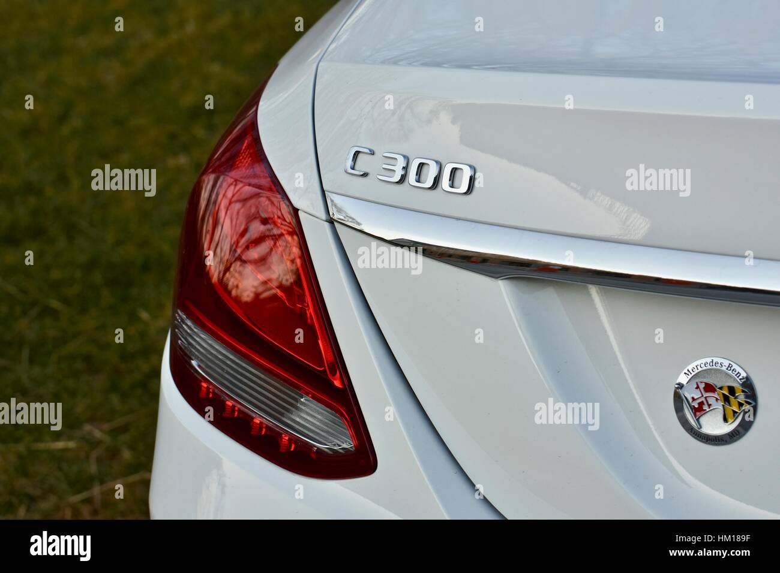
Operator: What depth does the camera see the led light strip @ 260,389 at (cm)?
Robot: 117.3 centimetres.
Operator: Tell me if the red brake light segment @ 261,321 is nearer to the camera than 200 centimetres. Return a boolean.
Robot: True
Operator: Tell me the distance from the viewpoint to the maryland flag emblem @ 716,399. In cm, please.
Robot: 103.6 centimetres.
